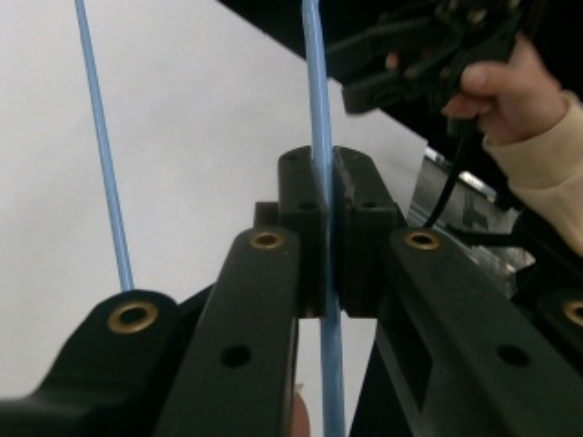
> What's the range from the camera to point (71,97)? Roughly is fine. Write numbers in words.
Three hundred twenty-seven millimetres
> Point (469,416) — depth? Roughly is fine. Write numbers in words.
Fifty millimetres
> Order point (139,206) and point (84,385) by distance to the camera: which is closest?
Point (84,385)
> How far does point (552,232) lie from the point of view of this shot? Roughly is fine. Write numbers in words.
Three hundred seventy-three millimetres
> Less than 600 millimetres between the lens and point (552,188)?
Yep
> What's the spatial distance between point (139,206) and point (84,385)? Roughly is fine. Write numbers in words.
Two hundred sixty-five millimetres
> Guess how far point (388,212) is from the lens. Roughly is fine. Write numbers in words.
Eighty-four millimetres
